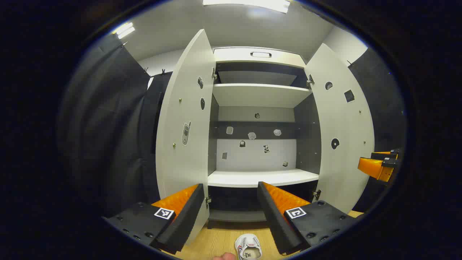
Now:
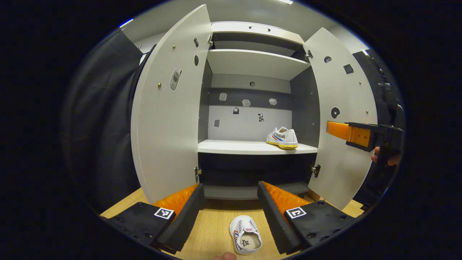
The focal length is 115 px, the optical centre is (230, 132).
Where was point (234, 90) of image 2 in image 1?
[240, 123]
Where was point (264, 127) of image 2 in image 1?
[269, 158]
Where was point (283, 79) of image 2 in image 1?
[286, 108]
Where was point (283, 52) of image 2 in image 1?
[285, 79]
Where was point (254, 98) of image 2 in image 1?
[259, 130]
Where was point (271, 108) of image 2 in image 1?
[276, 139]
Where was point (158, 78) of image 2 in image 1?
[172, 138]
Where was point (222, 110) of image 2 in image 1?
[229, 143]
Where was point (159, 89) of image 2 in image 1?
[174, 148]
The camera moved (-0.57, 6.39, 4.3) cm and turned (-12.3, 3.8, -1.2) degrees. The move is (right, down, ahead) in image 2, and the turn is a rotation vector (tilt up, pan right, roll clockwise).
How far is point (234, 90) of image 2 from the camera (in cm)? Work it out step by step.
Match in image 1: (240, 123)
Lens distortion: too large to triangulate
Estimated depth ~ 61.5 cm
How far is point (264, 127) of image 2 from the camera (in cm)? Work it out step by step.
Match in image 1: (269, 158)
Lens distortion: too large to triangulate
Estimated depth ~ 64.9 cm
